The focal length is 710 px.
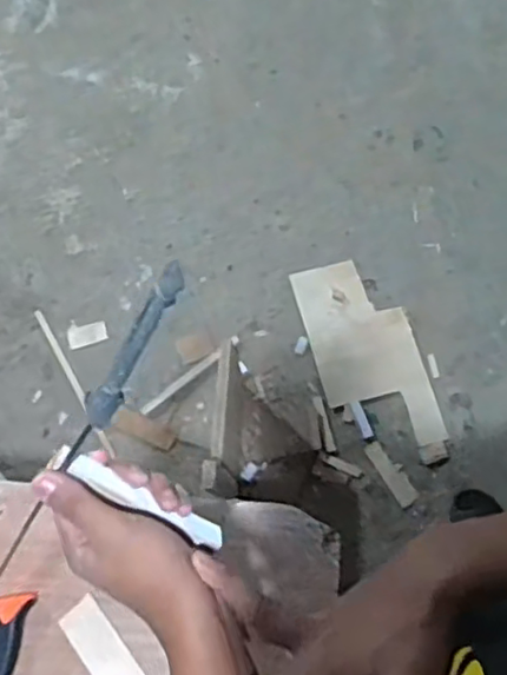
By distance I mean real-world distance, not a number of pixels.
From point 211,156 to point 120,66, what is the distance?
360 mm

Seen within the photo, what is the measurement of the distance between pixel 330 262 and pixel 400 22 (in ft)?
2.293

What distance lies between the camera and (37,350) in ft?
5.317

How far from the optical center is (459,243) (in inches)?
65.72

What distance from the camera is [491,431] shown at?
1520 millimetres

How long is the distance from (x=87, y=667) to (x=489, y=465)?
39.05 inches

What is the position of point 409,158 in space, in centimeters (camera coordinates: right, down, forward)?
(39.2, -44.9, 173.2)

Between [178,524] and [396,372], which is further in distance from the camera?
[396,372]

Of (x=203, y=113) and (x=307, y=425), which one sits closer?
(x=307, y=425)

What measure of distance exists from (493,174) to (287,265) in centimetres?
56.6

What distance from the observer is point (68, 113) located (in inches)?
70.48

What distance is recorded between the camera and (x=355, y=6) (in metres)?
1.834

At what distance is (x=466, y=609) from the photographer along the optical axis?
0.385 meters

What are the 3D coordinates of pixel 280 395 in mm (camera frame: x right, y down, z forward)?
(59, 126, 1573)

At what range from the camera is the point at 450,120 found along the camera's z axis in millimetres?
1763

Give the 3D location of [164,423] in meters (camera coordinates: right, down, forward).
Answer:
(-0.190, 0.183, 1.556)

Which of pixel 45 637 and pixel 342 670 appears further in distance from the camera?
pixel 45 637

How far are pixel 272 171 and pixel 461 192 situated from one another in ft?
1.537

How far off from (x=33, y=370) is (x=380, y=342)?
2.538 feet

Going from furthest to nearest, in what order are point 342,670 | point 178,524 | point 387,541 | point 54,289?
point 54,289, point 387,541, point 178,524, point 342,670

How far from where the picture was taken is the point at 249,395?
61.80 inches

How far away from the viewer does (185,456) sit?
1.557 m

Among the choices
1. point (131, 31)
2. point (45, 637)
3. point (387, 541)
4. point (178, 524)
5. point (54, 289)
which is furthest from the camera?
point (131, 31)
